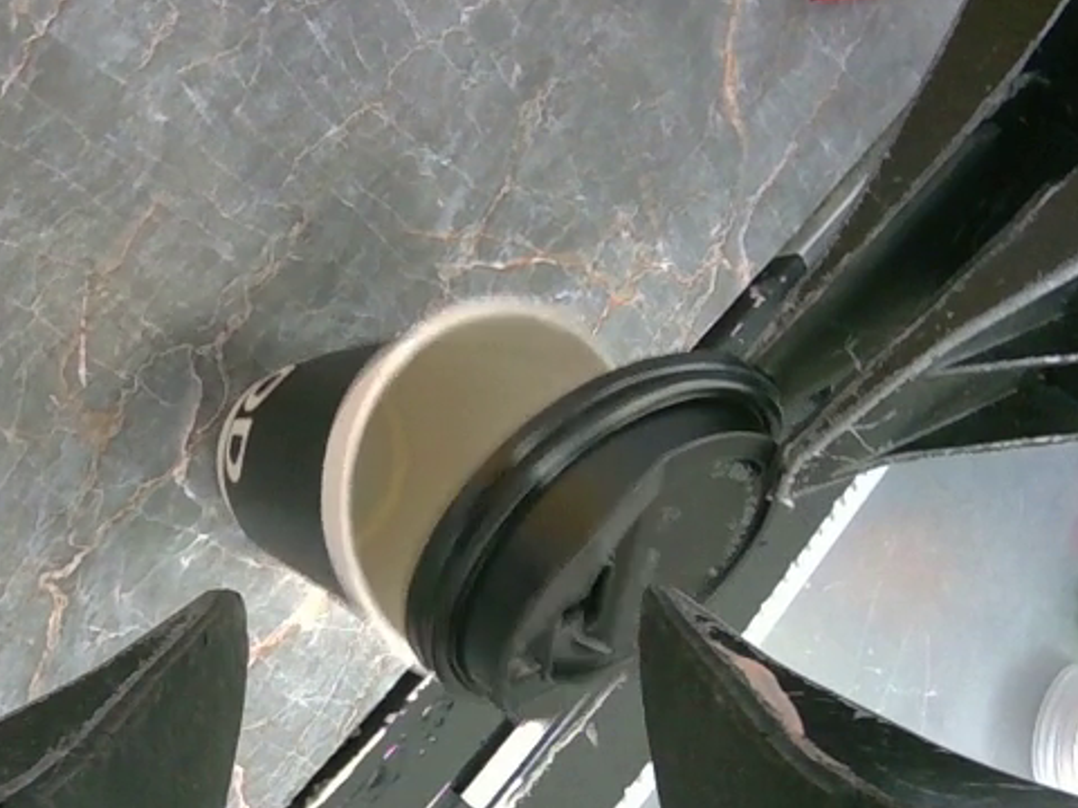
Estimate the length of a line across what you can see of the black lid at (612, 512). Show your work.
True size ≈ 8.4 cm
Edges: (431, 668), (766, 382)
Size in pixels = √((766 − 431)² + (668 − 382)²) = 440 px
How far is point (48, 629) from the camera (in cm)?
27.7
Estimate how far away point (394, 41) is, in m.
0.319
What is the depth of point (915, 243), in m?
0.191
